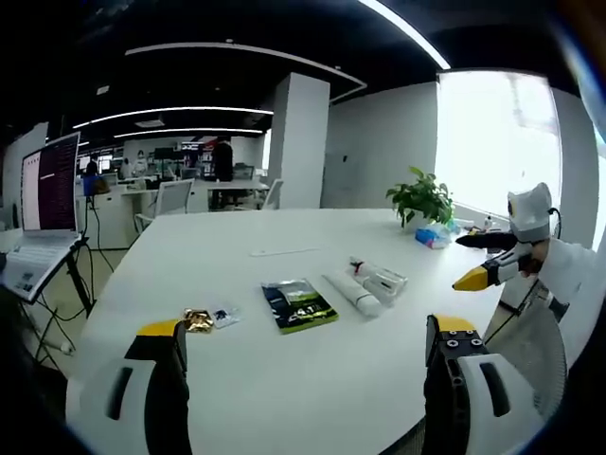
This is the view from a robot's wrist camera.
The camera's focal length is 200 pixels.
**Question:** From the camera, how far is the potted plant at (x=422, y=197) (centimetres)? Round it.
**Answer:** around 92 centimetres

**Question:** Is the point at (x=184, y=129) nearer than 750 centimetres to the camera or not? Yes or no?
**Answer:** yes

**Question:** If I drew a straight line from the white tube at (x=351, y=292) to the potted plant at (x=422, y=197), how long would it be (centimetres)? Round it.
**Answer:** around 78 centimetres

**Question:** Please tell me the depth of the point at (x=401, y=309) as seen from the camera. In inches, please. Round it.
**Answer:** around 15 inches

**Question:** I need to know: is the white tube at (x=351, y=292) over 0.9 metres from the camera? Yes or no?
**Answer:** no

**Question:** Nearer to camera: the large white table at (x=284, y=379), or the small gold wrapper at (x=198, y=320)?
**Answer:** the large white table

